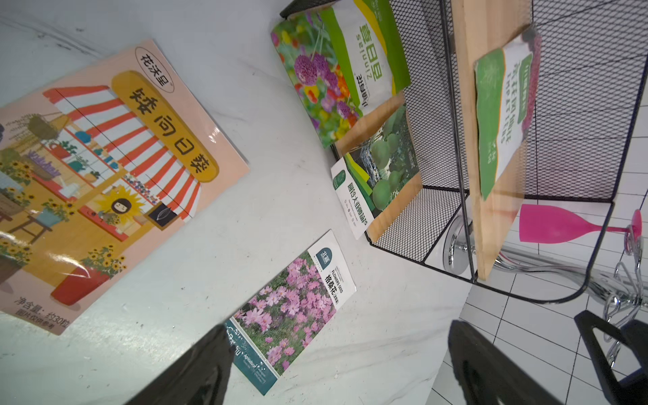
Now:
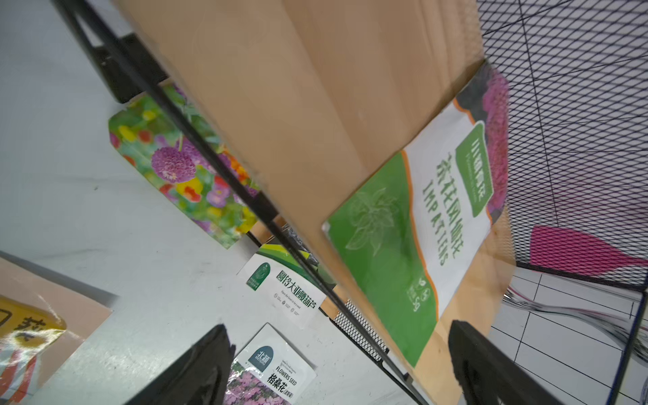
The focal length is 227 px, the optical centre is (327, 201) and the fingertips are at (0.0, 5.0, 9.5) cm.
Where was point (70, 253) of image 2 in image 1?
[230, 117]
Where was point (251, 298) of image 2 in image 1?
[326, 201]
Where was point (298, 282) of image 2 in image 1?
[359, 198]
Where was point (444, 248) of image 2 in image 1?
[506, 128]
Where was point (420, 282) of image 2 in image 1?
[493, 144]
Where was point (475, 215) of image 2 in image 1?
[518, 121]
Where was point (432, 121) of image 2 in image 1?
[512, 40]
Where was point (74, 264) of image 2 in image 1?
[231, 126]
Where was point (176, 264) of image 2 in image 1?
[287, 152]
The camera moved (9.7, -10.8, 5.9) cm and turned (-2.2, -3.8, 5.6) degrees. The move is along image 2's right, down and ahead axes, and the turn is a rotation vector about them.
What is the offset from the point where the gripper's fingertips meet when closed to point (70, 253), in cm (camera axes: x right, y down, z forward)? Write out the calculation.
Match in image 1: (230, 117)
Lens distortion: small
Corrected for the turn = (230, 117) rotated by (2.2, 3.8, -5.6) degrees = (238, 118)
Parallax in x = 238 - 70 = 168 px
Pixels from centre = 238 - 327 = -89 px
Depth = (focal length * move right - pixels from centre * move ahead) / parallax = (227 * 9.7 - (-89) * 5.9) / 168 = (2201.9 - (-525.1)) / 168 = 2727 / 168 = 16.2 cm
Right of the camera ≈ -18.5 cm
Down from the camera ≈ 3.5 cm
Offset = (right, down, depth) - fingertips = (-18.5, 3.5, 16.2) - (0.0, 5.0, 9.5) = (-18.5, -1.5, 6.7) cm
Would the fingertips close on that exact spot? no
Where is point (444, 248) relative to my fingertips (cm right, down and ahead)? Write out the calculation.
Match in image 1: (506, 128)
Lens distortion: small
Corrected for the turn = (506, 128) rotated by (2.2, 3.8, -5.6) degrees = (526, 95)
Parallax in y = 95 - 248 = -153 px
Pixels from centre = 95 - 201 = -106 px
Depth = (focal length * move down - pixels from centre * move ahead) / parallax = (227 * (-10.8) - (-106) * 5.9) / (-153) = (-2451.6 - (-625.4)) / (-153) = -1826.2 / (-153) = 11.9 cm
Right of the camera ≈ 6.1 cm
Down from the camera ≈ 2.3 cm
Offset = (right, down, depth) - fingertips = (6.1, 2.3, 11.9) - (0.0, 5.0, 9.5) = (6.1, -2.7, 2.4) cm
Would the fingertips close on that exact spot? no
